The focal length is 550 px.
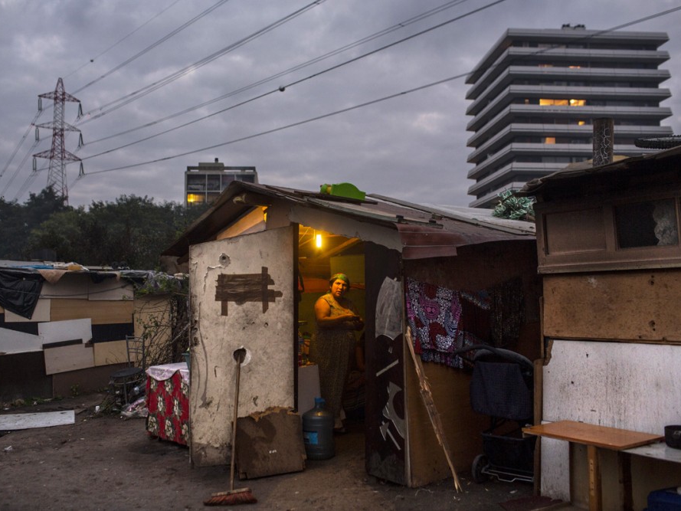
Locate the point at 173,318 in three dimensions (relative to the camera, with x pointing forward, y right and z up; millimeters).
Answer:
(13501, -4144, -1559)

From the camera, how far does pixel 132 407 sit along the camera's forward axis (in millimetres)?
9946

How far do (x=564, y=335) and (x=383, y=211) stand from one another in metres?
2.59

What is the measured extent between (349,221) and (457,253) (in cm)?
135

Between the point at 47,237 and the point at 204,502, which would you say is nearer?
the point at 204,502

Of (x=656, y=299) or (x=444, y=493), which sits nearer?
(x=656, y=299)

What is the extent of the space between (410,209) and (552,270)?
3.02m

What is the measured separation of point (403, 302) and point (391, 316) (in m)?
0.25

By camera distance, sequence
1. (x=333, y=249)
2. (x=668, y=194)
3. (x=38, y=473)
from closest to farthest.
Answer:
(x=668, y=194)
(x=38, y=473)
(x=333, y=249)

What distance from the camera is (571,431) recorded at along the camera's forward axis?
441cm

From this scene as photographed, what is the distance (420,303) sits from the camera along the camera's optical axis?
230 inches

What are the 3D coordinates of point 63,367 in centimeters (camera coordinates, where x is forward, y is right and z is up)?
(1205, -617, -249)

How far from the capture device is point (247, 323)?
21.8 ft

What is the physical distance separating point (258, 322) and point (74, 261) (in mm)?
18407

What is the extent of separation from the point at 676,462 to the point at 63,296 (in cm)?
1193

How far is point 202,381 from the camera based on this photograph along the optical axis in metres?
6.58

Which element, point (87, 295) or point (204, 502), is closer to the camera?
point (204, 502)

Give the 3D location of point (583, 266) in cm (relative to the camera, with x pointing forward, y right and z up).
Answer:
(497, 217, -10)

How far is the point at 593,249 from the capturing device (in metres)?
4.93

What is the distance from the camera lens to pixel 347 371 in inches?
316

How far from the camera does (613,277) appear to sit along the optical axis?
15.8 ft

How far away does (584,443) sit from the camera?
13.4 feet

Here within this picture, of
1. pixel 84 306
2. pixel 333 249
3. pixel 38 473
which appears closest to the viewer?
pixel 38 473
